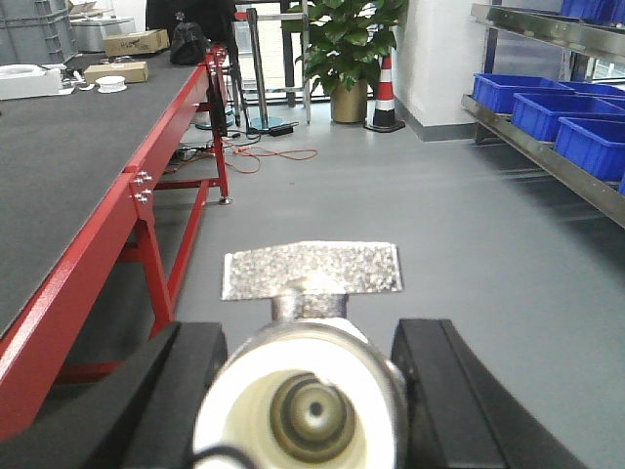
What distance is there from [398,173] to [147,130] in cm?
176.1

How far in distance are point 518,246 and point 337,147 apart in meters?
1.441

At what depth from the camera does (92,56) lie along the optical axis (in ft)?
8.024

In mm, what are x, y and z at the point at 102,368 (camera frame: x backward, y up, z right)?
(-1377, -448, -570)

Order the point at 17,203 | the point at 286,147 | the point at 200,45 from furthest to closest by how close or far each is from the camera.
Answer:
the point at 286,147 > the point at 200,45 > the point at 17,203

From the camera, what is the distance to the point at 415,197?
253.6cm

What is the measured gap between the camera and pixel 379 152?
310.7 centimetres

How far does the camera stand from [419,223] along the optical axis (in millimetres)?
2310

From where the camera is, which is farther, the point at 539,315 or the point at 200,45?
the point at 200,45

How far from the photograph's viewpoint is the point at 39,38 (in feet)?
7.316

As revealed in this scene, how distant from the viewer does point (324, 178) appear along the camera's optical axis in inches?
110.27

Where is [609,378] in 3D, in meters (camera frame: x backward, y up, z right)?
(-1.479, -0.512, 0.950)

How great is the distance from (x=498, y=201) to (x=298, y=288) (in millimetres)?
2549

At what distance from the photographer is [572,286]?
6.133 feet

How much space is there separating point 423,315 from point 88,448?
176.7 centimetres

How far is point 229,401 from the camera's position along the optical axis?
0.093 meters

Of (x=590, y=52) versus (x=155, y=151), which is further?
(x=590, y=52)
